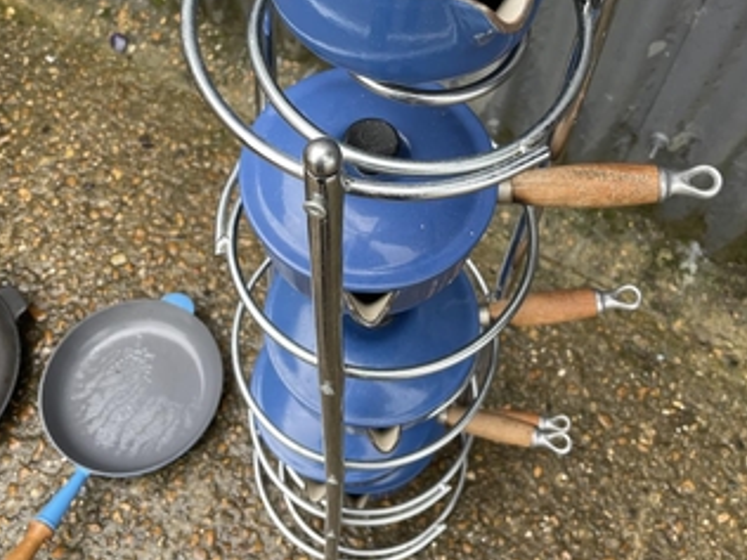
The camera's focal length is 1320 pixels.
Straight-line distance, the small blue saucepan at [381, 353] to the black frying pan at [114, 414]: 18 inches.
